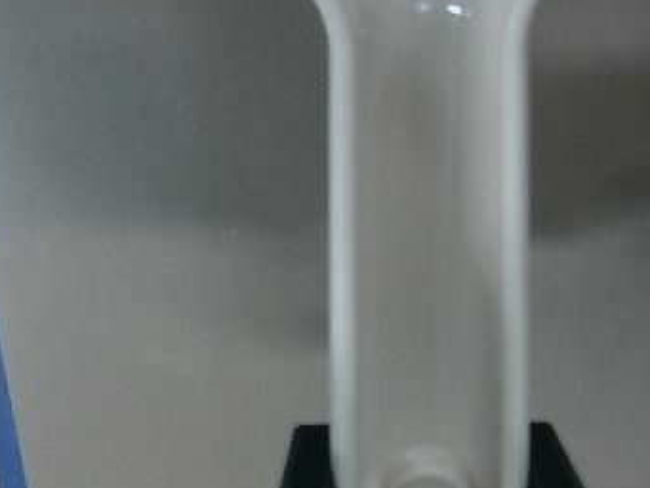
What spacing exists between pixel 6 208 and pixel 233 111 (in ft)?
0.232

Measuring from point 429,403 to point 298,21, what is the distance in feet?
0.348

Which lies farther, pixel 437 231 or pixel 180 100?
pixel 180 100

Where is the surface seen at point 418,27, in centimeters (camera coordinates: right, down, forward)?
(1.8, -4.1, 16.8)

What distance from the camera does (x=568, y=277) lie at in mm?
223

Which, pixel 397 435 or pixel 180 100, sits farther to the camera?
pixel 180 100

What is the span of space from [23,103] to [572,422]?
0.169m

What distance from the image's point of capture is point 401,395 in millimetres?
166

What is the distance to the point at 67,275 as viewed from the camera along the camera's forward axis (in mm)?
248

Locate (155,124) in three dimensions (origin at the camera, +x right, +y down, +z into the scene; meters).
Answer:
(-0.044, -0.031, 0.235)

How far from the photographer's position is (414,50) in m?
0.168

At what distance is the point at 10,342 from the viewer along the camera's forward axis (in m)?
0.255

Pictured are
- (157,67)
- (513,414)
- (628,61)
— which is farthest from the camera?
(157,67)

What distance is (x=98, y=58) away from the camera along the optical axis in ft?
0.765

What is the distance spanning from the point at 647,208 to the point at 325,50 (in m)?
0.089

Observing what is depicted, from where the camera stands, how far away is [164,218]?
24.0 cm

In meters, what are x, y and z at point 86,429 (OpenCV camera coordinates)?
(-0.069, 0.054, 0.257)

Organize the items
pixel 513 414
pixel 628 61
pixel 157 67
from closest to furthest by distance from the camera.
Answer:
pixel 513 414, pixel 628 61, pixel 157 67

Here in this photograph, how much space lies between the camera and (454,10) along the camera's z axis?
0.552 ft

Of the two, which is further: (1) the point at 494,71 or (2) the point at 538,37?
(2) the point at 538,37

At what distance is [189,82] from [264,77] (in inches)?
0.78

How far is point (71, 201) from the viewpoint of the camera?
0.243m
